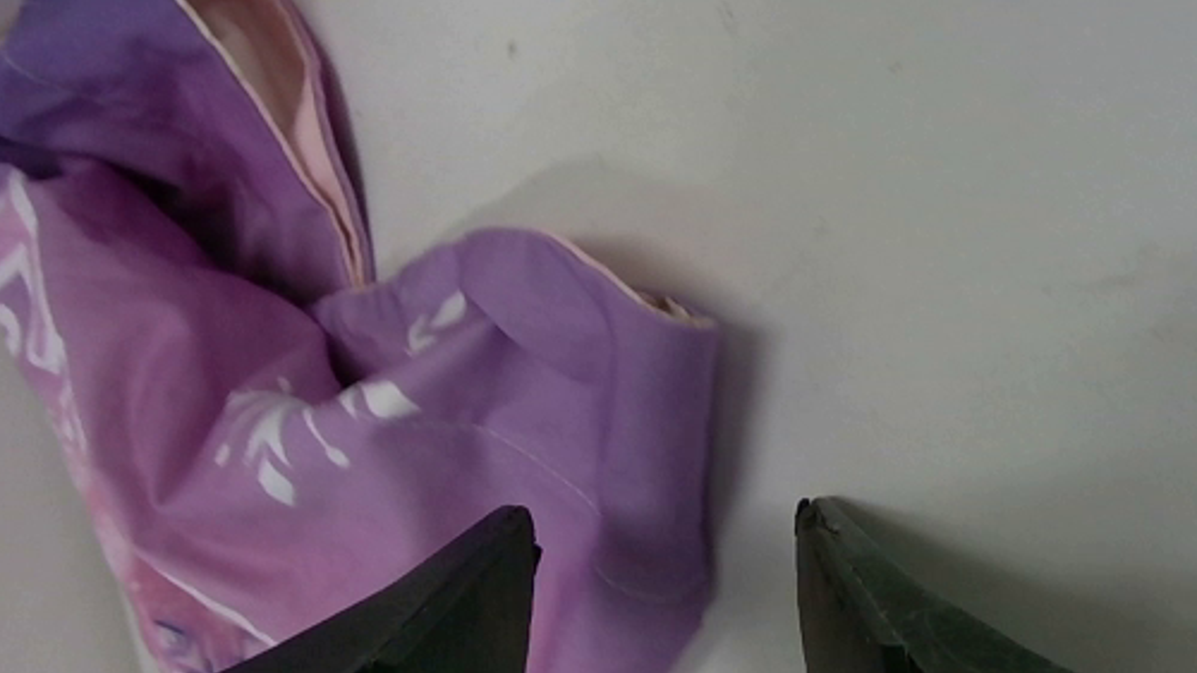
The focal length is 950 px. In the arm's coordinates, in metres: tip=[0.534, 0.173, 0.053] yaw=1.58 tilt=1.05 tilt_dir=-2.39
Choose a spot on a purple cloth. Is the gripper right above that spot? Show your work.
Purple cloth: at (281, 427)
Spot straight below the gripper: (665, 519)
Error right in the image ≈ -0.074 m
Error up in the image ≈ 0.009 m
Image right, in the arm's axes = (cos(yaw), sin(yaw)) = (cos(1.58), sin(1.58)) = (-0.009, 1.000)
Image up, in the arm's axes = (-sin(yaw), cos(yaw)) = (-1.000, -0.009)
Move = error right × image right + error up × image up = -0.074 × (-0.009, 1.000) + 0.009 × (-1.000, -0.009) = (-0.008, -0.074) m
Target = tip + move = (0.534, 0.173) + (-0.008, -0.074) = (0.526, 0.099) m
Length of the move = √((-0.008)² + (-0.074)²) = 0.074 m
Lined up (within 0.02 m)? 0.074 ≥ 0.02, so no
